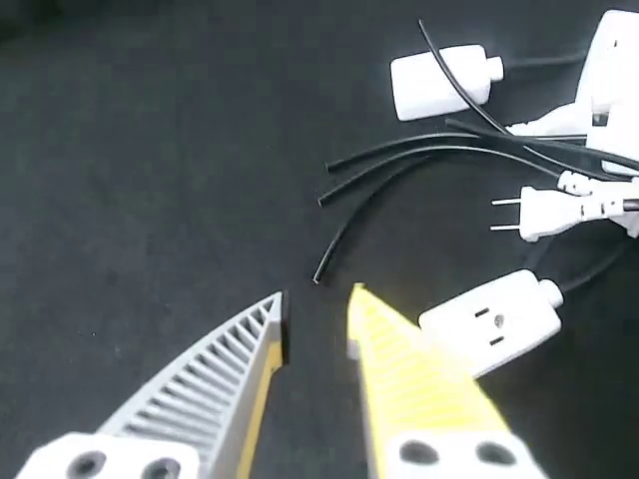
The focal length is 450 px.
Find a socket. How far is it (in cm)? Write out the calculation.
Location: (490, 317)
Endpoints: (452, 344), (559, 290)
Size in pixels = √((559 − 452)² + (344 − 290)²) = 120 px
True size ≈ 4.6 cm
Distance from the camera = focal length × true size / size in pixels = 450 × 4.6 / 120 = 17.2 cm
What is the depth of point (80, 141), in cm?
29.7
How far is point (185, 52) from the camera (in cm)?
30.3
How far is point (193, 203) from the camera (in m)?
0.257
